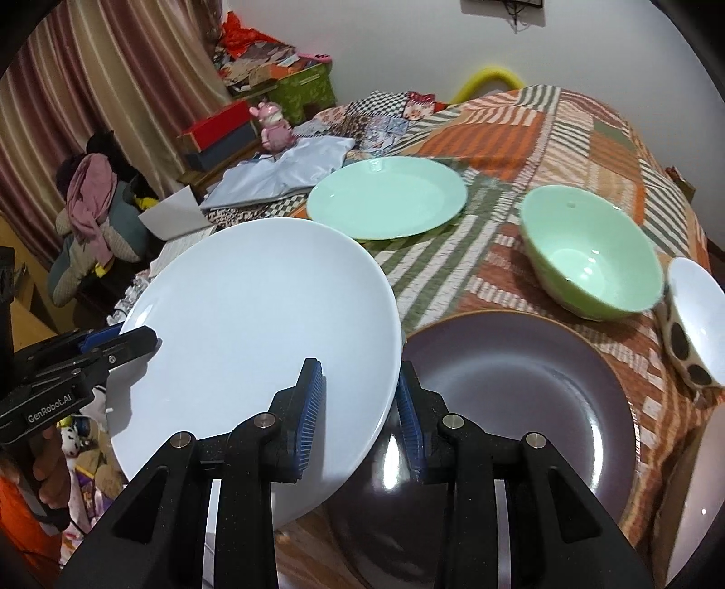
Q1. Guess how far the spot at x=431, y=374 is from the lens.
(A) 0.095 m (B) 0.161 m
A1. B

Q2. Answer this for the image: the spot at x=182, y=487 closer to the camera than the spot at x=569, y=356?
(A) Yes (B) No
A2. A

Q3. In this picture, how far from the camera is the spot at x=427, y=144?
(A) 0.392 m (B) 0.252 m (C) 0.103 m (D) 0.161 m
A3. A

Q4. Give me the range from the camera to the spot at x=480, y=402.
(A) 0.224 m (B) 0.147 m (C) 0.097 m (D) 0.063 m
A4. B

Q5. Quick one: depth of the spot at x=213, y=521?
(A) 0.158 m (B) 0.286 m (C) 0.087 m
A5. C

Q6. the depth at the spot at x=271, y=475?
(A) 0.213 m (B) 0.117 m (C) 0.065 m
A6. C

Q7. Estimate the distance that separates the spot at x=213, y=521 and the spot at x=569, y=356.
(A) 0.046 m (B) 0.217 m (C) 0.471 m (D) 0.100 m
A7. B

